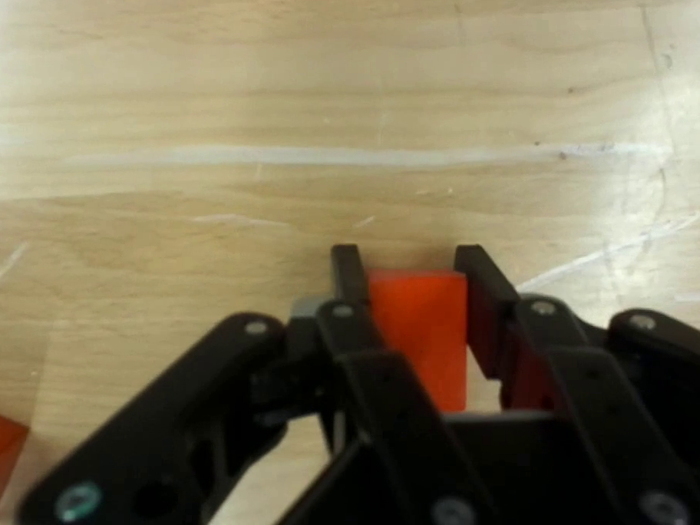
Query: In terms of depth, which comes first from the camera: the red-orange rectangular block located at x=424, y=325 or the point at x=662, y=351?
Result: point at x=662, y=351
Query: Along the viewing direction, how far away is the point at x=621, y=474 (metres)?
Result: 0.073
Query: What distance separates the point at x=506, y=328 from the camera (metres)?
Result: 0.132
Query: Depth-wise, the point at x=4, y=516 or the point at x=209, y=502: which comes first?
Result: point at x=209, y=502
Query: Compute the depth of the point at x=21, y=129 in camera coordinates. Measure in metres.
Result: 0.156
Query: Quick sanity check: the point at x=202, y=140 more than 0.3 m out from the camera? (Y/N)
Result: N
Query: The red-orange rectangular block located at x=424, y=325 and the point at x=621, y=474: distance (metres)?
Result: 0.077
